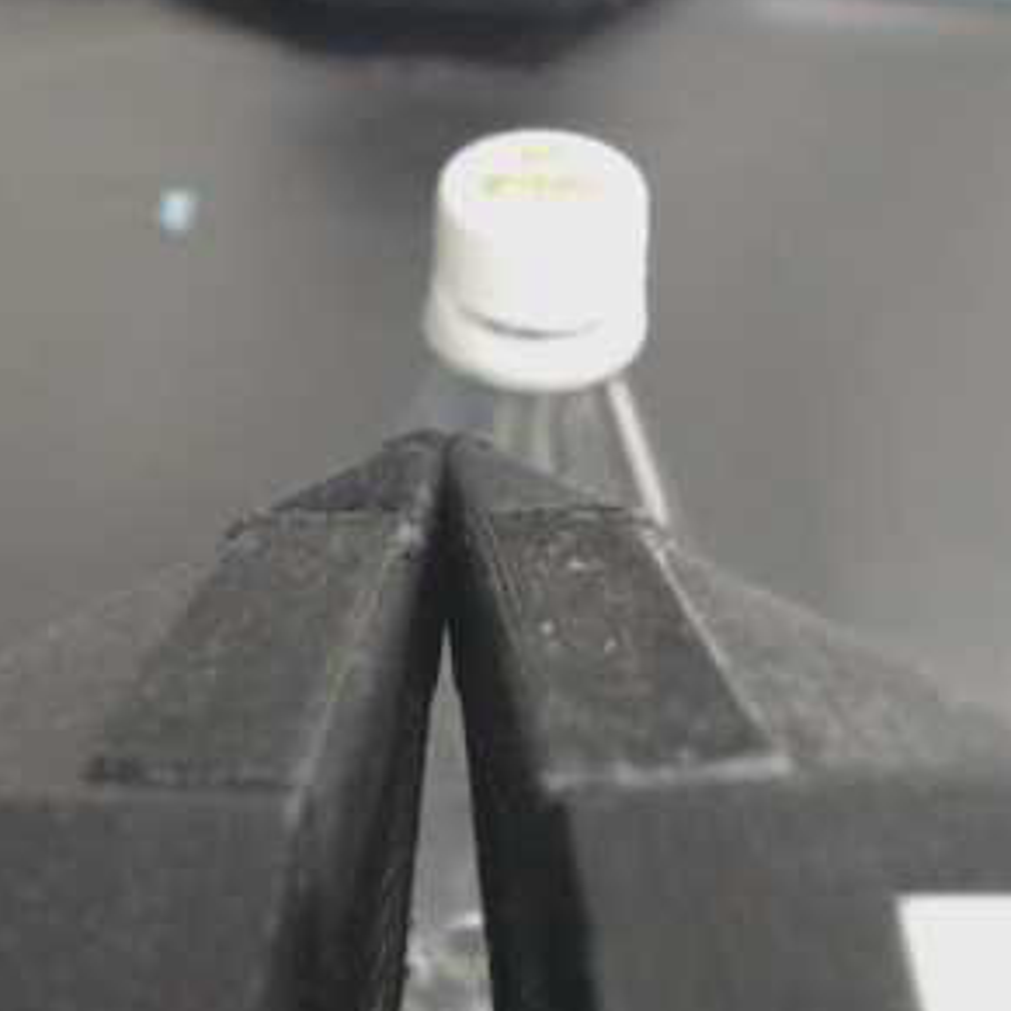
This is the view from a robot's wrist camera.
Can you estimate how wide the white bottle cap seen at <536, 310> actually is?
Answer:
Approximately 2.9 cm.
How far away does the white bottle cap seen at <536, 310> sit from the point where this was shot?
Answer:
Approximately 30.6 cm.
